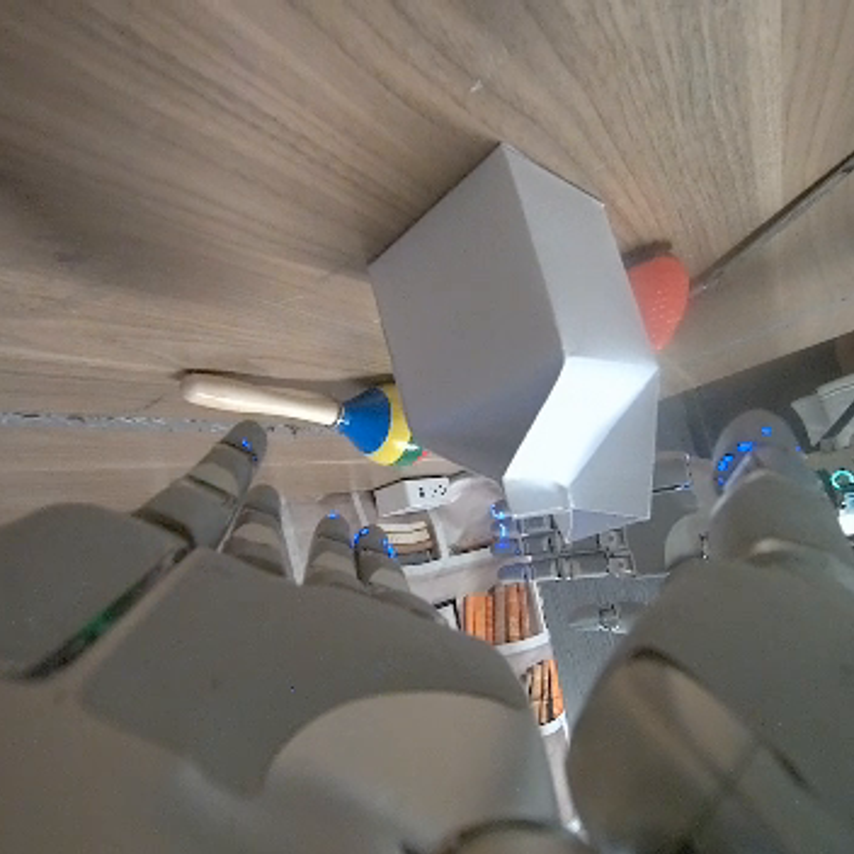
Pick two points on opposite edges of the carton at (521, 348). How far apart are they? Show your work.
Real size ~ 9.9 cm
Endpoints: (401, 389), (638, 310)
Apparent size = sqrt((638 - 401)**2 + (389 - 310)**2) = 250 px
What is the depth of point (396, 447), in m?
0.380
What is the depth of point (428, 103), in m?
0.163
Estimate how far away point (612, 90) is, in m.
0.178
